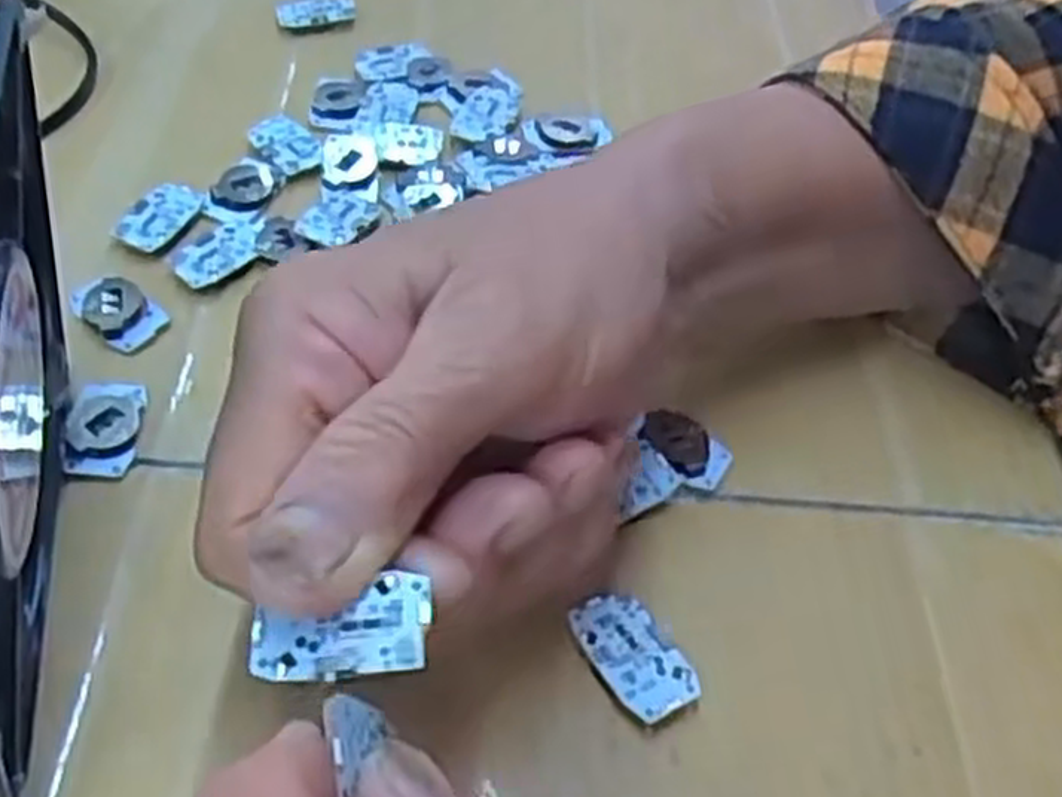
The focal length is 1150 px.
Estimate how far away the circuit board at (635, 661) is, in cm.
25.2
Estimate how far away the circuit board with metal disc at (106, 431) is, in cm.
29.4
